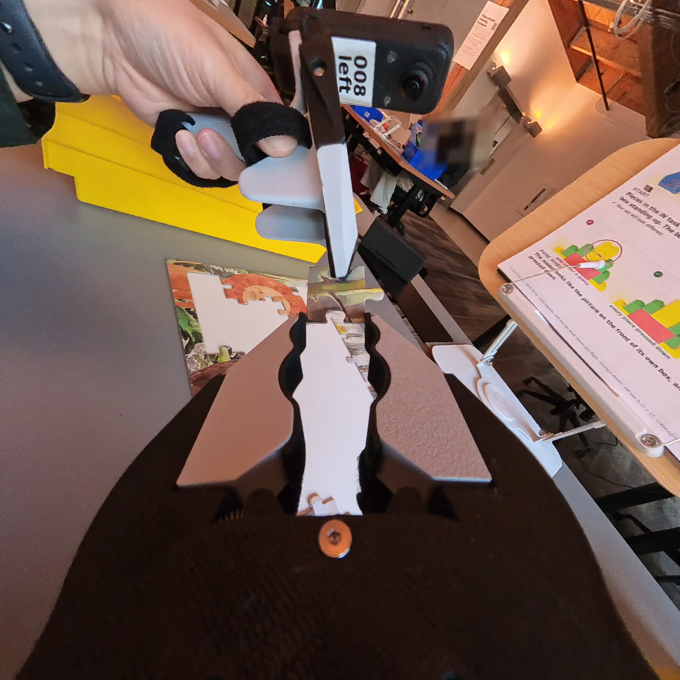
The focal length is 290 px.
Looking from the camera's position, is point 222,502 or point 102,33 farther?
point 102,33

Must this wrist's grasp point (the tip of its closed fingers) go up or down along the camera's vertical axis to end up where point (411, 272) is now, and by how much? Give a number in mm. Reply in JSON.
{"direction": "up", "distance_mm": 118}

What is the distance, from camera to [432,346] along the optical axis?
45.7 centimetres

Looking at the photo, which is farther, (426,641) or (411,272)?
(411,272)

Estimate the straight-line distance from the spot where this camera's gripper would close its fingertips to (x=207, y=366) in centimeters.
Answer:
13.1

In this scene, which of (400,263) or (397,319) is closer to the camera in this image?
(397,319)

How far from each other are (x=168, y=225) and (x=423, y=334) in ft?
1.231

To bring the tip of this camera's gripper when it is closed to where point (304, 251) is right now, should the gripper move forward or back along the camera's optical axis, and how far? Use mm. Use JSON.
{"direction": "forward", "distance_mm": 241}

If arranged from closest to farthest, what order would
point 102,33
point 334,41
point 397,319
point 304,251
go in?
1. point 102,33
2. point 334,41
3. point 304,251
4. point 397,319

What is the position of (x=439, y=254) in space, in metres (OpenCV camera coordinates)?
(1.324, -1.140, 3.803)

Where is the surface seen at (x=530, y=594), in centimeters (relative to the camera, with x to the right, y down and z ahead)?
(2.9, 3.9, 4.4)

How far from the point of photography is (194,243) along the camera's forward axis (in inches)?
12.28

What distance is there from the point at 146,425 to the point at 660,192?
0.514m

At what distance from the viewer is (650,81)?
3812mm

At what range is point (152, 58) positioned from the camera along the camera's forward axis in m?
0.146

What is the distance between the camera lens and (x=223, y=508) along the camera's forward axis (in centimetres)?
5.9

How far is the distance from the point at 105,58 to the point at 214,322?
0.561ft

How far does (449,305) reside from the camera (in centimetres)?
277.3

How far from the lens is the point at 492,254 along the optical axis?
379 millimetres

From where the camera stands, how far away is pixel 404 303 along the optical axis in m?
0.502

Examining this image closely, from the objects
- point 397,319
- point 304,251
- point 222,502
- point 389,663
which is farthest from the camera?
point 397,319

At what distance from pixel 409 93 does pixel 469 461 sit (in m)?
0.244

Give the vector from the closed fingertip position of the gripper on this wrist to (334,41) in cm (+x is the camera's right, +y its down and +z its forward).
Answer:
(-0.2, -17.7, 2.9)

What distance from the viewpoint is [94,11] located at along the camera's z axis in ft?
0.452

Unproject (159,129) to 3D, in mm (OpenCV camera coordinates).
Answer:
(-111, -129, 175)

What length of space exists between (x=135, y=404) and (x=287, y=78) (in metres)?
0.240

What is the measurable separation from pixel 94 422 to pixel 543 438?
0.505 metres
